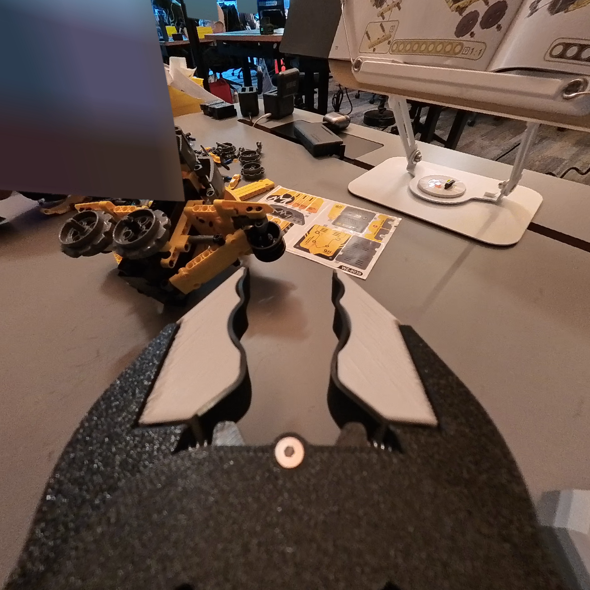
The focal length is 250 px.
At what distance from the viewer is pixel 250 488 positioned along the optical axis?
47 millimetres

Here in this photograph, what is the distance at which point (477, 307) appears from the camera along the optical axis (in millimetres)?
225

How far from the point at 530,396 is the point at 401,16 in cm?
34.8

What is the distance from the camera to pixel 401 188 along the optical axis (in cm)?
36.8

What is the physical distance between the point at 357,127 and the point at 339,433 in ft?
2.09

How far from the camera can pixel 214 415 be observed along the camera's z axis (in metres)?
0.06

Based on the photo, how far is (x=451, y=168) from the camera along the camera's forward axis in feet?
1.35

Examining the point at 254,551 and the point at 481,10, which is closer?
the point at 254,551

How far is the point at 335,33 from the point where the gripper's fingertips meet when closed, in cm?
33.1

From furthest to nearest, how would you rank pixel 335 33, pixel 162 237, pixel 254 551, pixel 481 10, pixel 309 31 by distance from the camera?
pixel 309 31 > pixel 335 33 > pixel 481 10 > pixel 162 237 > pixel 254 551

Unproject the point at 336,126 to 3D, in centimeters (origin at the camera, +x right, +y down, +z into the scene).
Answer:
(9.3, -37.2, 54.7)

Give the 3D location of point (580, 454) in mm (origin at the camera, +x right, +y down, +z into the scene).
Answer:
(173, 96, 150)

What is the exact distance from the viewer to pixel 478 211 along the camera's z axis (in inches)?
12.56

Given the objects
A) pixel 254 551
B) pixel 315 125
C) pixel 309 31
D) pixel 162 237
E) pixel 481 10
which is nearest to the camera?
pixel 254 551

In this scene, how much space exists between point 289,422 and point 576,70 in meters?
0.30

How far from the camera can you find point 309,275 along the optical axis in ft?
0.85

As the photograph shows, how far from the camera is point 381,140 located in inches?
19.93

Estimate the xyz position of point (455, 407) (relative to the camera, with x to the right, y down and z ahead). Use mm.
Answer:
(42, 29, 65)

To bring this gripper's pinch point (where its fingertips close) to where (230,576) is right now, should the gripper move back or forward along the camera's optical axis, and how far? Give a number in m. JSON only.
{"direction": "back", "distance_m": 0.115}

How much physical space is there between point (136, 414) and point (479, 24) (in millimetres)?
336

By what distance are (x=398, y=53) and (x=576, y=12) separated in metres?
0.13

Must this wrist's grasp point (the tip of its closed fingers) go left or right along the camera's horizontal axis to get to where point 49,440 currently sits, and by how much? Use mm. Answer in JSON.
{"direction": "left", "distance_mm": 163}

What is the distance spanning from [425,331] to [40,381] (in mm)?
312

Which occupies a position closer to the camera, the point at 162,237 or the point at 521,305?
the point at 162,237

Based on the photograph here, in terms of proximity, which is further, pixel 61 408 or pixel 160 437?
pixel 61 408

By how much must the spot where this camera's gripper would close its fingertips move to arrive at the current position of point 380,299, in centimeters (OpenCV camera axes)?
(8.1, 1.9, 8.2)

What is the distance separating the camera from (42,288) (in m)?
0.26
